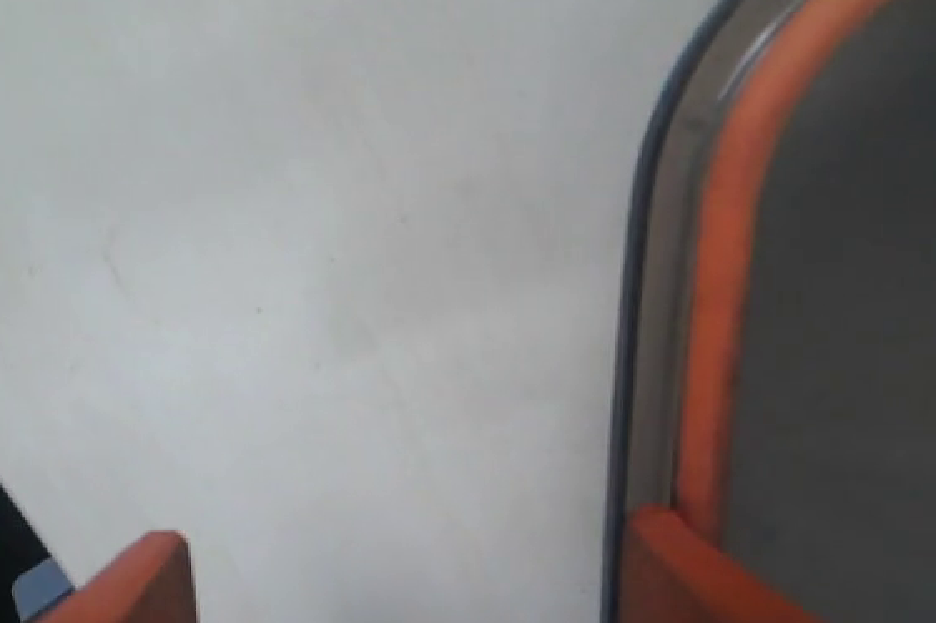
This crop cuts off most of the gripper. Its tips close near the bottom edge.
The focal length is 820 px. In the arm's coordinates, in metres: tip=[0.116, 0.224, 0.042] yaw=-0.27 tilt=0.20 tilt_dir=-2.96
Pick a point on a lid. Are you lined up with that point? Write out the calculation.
Lid: pixel (828, 296)
Where the gripper would land: (454, 409)
Error right in the image ≈ 0.061 m
Error up in the image ≈ 0.035 m
Image right, in the arm's axes = (cos(yaw), sin(yaw)) = (cos(-0.27), sin(-0.27)) = (0.964, -0.267)
Image up, in the arm's axes = (-sin(yaw), cos(yaw)) = (0.267, 0.964)
Move = error right × image right + error up × image up = 0.061 × (0.964, -0.267) + 0.035 × (0.267, 0.964) = (0.068, 0.017) m
Target = tip + move = (0.116, 0.224) + (0.068, 0.017) = (0.184, 0.241) m
Length of the move = √(0.068² + 0.017²) = 0.070 m
Lined up (within 0.02 m)? 0.070 ≥ 0.02, so no
